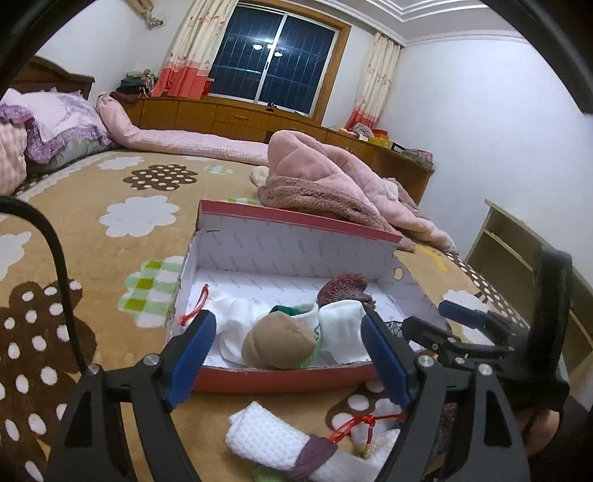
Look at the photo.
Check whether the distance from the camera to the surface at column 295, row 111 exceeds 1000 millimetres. Yes
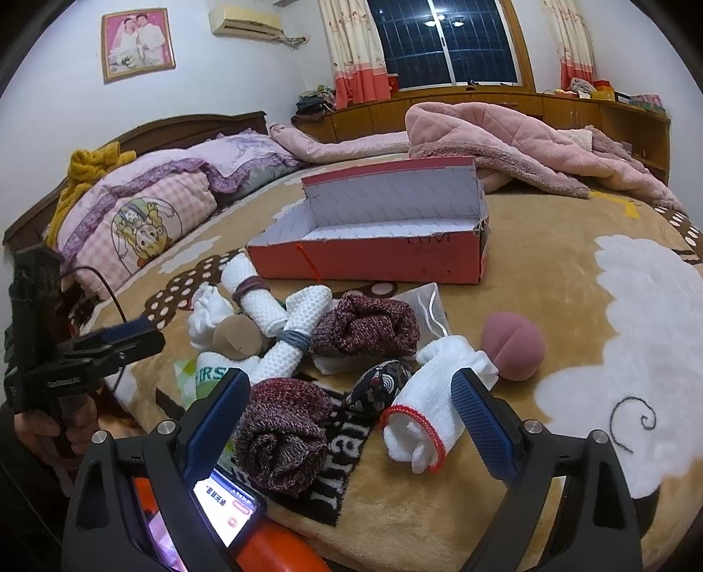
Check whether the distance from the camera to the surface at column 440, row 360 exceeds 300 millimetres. No
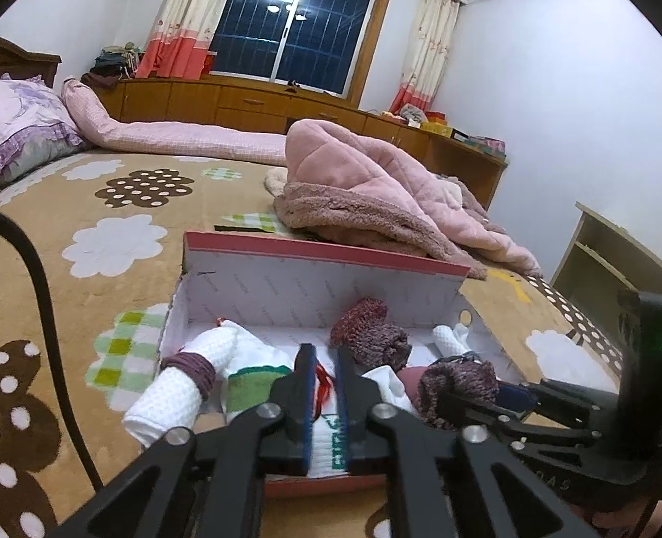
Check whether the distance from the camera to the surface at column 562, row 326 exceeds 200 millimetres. Yes
